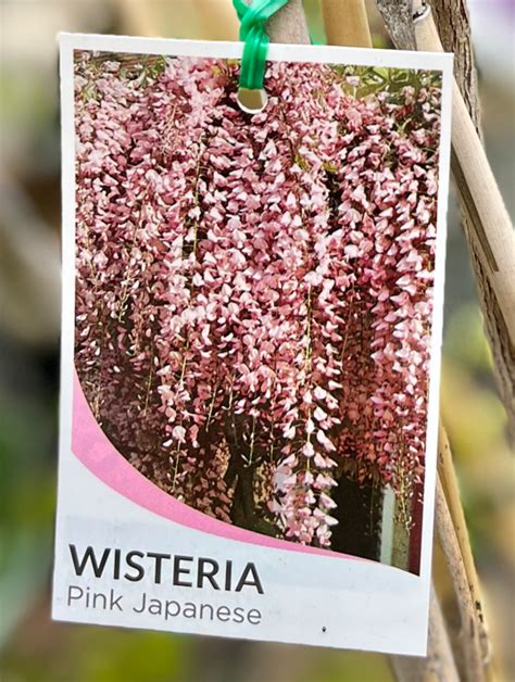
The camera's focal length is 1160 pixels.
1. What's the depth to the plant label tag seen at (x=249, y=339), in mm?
230 millimeters
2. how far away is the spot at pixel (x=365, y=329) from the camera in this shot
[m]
0.227 meters
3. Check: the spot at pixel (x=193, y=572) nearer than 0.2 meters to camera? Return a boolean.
false
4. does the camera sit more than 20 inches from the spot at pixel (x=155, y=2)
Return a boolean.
false
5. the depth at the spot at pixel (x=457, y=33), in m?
0.229 meters
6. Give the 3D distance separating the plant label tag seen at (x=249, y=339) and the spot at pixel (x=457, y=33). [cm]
7.3 centimeters
